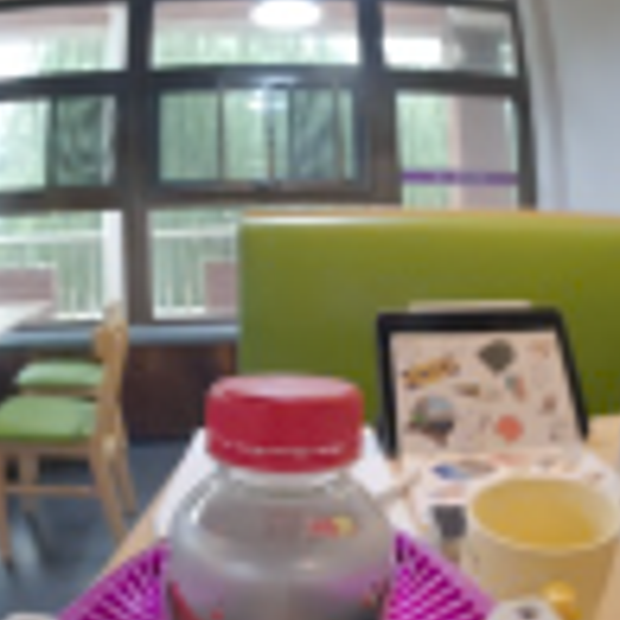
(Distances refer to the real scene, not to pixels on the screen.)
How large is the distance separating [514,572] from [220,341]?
268.3cm

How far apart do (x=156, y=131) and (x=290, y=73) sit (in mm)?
823

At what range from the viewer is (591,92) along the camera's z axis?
94.10 inches

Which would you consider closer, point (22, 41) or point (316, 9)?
point (316, 9)

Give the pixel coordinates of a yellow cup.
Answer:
(540, 540)

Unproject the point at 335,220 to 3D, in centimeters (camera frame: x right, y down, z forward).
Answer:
(5.7, -19.7, 121.7)

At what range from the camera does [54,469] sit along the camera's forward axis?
2.350m

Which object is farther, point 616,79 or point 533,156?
point 533,156

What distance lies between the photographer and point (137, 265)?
118.25 inches

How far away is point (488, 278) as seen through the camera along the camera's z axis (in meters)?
1.202

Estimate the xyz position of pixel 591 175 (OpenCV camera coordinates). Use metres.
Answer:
(1.431, -0.678, 2.517)

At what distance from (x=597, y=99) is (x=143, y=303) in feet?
8.707

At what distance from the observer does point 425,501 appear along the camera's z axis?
1.574 feet

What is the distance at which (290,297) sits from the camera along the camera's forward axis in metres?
1.219

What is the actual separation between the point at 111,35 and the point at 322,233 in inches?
94.44

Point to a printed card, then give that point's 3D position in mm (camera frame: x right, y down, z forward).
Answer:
(482, 386), at (203, 89, 630)

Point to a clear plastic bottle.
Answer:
(271, 616)

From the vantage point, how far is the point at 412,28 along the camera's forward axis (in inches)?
117.62

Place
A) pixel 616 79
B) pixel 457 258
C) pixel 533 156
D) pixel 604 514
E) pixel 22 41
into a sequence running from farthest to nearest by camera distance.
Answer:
pixel 533 156 > pixel 22 41 > pixel 616 79 > pixel 457 258 > pixel 604 514

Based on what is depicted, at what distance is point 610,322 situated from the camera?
119.2 centimetres
